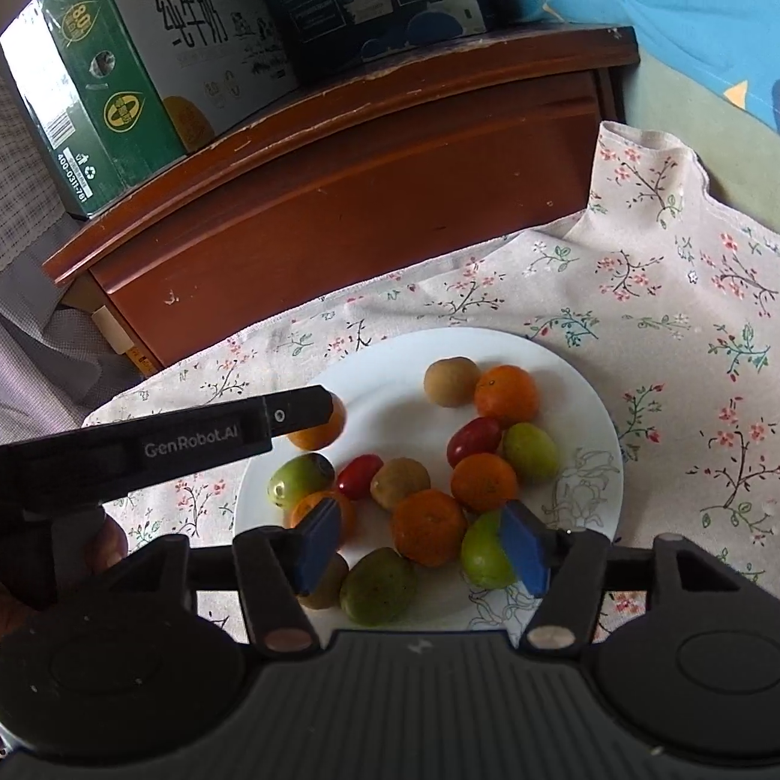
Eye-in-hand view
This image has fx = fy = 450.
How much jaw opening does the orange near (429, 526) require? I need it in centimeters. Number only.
3.1

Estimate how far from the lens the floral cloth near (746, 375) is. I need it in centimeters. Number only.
20.2

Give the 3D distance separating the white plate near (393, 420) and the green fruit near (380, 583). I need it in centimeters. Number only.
10.5

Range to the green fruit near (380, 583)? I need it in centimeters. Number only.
17.3

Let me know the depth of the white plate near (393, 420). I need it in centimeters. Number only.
25.6

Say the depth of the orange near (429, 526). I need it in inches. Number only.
7.1

